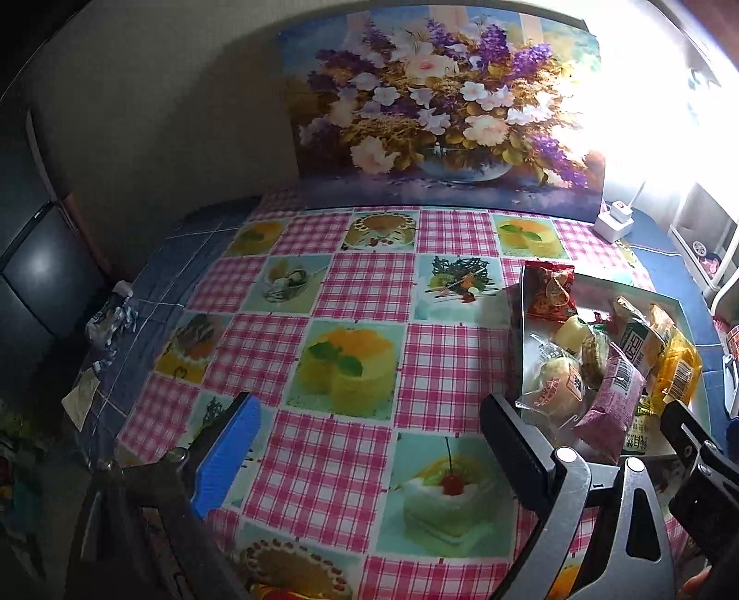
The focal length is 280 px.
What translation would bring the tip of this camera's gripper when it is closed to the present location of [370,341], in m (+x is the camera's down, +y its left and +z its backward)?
(-0.007, -0.002, -0.187)

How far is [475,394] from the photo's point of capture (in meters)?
0.257

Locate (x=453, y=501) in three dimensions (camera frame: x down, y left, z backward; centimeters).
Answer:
(15.6, -7.2, -19.7)

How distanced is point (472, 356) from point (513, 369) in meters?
0.047

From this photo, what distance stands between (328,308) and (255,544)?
0.289 metres

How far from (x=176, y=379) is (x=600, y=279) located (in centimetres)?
59.2

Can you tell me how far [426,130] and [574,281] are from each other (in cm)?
33.1

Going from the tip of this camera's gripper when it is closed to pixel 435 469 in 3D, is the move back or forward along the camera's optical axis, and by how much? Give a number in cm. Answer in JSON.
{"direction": "forward", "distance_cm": 8.9}

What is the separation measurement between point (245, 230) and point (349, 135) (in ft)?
0.946

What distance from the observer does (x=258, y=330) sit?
0.355 meters

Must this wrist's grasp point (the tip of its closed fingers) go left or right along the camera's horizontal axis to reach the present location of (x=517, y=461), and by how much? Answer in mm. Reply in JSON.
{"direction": "right", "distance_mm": 49}

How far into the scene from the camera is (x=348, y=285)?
38.0 cm

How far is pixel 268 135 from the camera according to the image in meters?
0.533

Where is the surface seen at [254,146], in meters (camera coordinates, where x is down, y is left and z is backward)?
(-0.415, 0.275, -0.556)

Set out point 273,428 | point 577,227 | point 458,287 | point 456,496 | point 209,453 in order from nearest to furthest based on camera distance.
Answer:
point 209,453 → point 456,496 → point 273,428 → point 458,287 → point 577,227

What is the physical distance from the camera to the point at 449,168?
0.425m

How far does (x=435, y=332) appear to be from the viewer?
0.311 m

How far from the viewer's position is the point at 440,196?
0.460 metres

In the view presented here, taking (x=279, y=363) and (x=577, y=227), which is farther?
(x=577, y=227)

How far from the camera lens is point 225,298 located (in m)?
0.410

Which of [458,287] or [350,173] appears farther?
[350,173]

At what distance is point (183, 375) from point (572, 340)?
480 millimetres

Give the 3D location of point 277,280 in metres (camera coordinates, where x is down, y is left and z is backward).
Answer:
(-0.056, 0.137, -0.412)

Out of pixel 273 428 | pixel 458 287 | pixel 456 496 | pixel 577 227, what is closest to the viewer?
pixel 456 496

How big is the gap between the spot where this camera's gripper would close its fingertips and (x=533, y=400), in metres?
0.152

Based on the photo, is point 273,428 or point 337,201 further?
point 337,201

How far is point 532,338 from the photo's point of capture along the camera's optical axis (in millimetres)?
274
